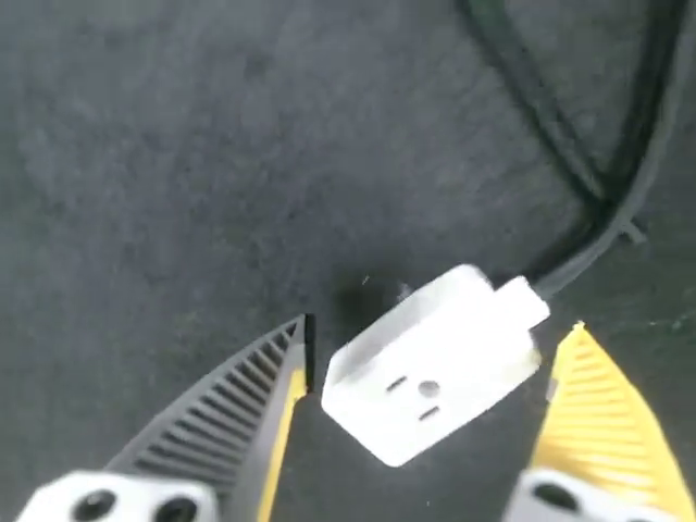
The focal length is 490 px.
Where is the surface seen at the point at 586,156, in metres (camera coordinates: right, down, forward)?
(0.052, -0.021, 0.103)

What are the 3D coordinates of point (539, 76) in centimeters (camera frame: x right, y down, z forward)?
(3.9, -3.5, 9.6)

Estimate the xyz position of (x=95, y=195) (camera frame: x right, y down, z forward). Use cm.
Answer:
(-5.7, -1.4, 11.7)

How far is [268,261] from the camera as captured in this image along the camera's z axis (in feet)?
0.404

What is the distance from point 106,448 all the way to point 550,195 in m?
0.159

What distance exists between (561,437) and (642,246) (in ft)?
0.172

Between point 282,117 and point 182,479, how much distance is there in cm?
7.0

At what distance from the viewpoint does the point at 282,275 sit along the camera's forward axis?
0.125 meters

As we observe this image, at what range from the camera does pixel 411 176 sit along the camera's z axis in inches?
4.27

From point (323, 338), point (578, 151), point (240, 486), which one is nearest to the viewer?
point (240, 486)

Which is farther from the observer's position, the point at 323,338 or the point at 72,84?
the point at 323,338

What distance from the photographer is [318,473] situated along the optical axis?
0.546ft

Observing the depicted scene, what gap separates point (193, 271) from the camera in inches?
4.98

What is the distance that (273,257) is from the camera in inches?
4.82

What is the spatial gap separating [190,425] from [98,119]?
0.222 feet

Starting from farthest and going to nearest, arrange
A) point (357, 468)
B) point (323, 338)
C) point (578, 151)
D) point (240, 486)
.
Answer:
point (357, 468) > point (323, 338) > point (578, 151) > point (240, 486)

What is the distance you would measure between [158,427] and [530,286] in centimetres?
8.8

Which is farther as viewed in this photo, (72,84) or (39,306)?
(39,306)

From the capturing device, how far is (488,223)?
0.370 feet

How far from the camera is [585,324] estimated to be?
4.97 inches

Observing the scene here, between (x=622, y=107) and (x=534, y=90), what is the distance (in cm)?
1.8

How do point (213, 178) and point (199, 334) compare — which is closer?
point (213, 178)

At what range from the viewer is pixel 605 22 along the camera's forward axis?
9.0cm
